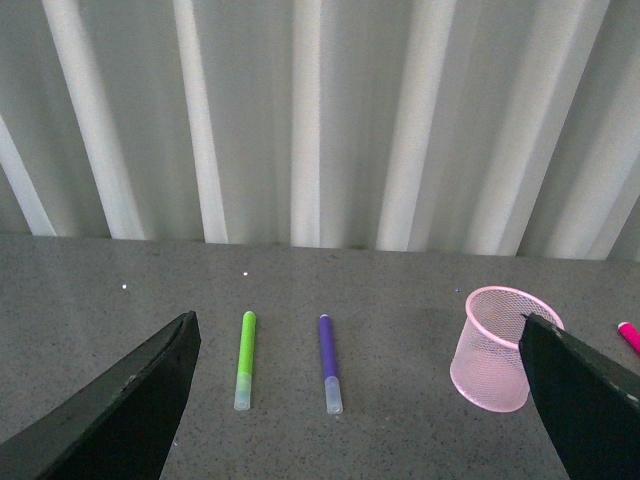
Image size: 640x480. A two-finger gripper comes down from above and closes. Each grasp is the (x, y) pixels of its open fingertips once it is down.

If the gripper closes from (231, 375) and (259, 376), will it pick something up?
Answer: Yes

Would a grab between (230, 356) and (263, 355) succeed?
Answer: Yes

